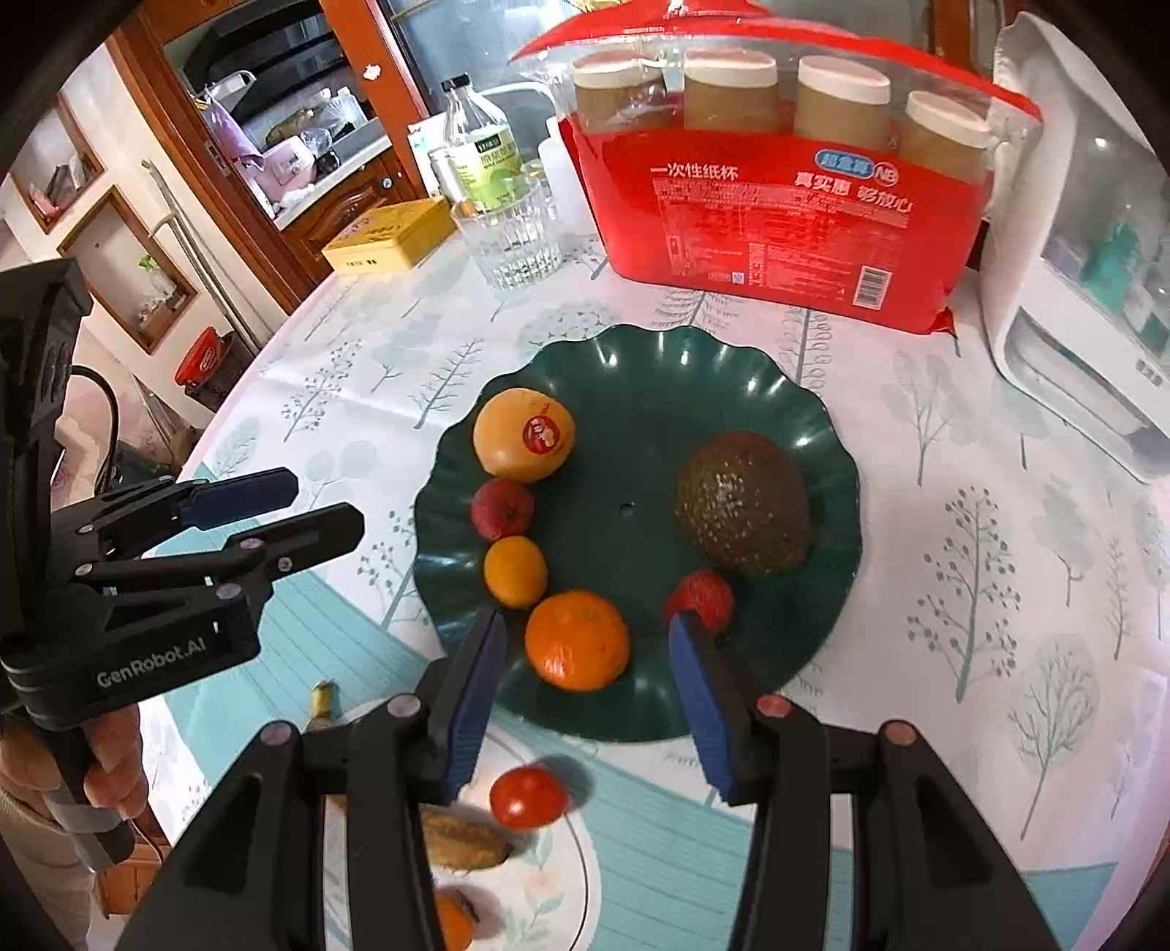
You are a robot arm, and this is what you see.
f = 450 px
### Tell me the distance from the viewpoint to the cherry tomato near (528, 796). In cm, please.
16.7 cm

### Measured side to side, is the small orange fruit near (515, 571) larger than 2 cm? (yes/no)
Yes

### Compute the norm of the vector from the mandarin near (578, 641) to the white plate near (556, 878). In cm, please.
13.3 cm

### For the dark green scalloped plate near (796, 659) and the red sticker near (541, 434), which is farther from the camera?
The red sticker

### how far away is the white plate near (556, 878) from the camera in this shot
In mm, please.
165 mm

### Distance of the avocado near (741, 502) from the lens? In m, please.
0.178 m

